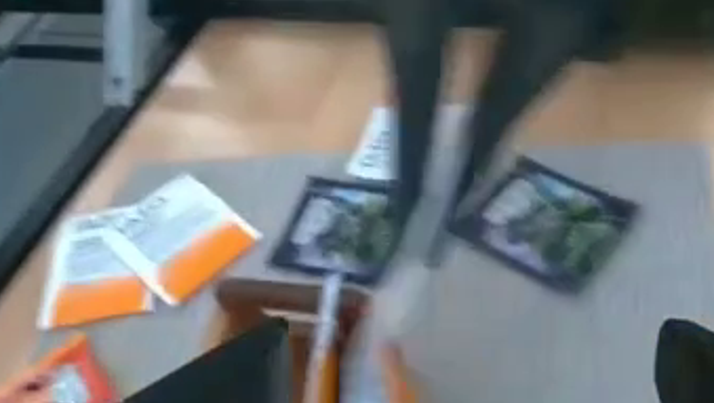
Now find how far the surface at (x=133, y=349) is from the surface at (x=258, y=368). Give it in cm. No need to be exact. approx. 30 centimeters
Judging from the image, how far is the surface at (x=300, y=96) from the surface at (x=133, y=226)? Give it in cm. No need to be exact. approx. 14 centimeters
Out of the surface at (x=258, y=368) and the surface at (x=300, y=96), which is closer in? the surface at (x=258, y=368)
Between the surface at (x=597, y=119) and the surface at (x=304, y=138), how far is it? Give it in cm. No need to be exact. approx. 18 centimeters
